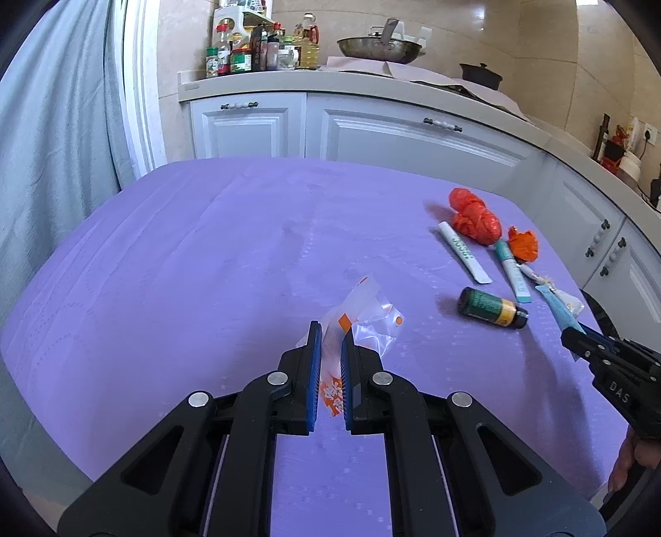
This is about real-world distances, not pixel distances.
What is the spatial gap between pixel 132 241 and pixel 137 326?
13.9 centimetres

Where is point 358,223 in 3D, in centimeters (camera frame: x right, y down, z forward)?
(3.1, -5.1, 29.1)

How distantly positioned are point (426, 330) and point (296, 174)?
30.7 cm

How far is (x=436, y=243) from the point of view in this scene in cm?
27.7

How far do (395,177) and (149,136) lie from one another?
2.155ft

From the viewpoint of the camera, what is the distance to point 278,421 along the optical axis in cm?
6.1

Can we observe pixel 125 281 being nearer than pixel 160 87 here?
Yes

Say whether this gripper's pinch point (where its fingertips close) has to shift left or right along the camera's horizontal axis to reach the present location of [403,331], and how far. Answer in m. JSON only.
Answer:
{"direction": "right", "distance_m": 0.054}

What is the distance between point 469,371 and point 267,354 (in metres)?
0.148

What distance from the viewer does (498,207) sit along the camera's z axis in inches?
14.98

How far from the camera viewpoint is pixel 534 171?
62.3 cm

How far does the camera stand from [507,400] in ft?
0.455

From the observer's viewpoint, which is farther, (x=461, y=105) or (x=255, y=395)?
(x=461, y=105)

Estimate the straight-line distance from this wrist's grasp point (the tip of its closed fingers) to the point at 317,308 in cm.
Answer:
6.7

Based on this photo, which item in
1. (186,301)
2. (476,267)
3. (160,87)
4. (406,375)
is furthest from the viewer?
(160,87)

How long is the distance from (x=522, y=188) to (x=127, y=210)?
107.2cm

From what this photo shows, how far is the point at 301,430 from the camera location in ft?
0.201

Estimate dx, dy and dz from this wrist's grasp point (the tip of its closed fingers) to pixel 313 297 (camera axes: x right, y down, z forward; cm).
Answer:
(-1.4, -1.1, 7.5)

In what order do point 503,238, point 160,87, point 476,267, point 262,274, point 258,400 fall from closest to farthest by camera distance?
point 258,400
point 262,274
point 476,267
point 503,238
point 160,87

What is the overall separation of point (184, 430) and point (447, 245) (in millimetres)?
294

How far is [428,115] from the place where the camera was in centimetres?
58.9

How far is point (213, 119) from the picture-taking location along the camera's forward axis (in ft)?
2.103

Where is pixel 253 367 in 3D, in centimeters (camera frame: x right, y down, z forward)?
(-5.2, 6.7, 15.5)

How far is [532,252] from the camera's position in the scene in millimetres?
241

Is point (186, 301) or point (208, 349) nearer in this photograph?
point (208, 349)

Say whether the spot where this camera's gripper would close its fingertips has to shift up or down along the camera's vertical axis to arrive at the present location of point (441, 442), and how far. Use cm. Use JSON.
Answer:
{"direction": "down", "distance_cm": 1.7}

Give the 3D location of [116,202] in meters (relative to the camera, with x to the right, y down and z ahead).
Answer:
(-0.374, -0.112, 0.315)
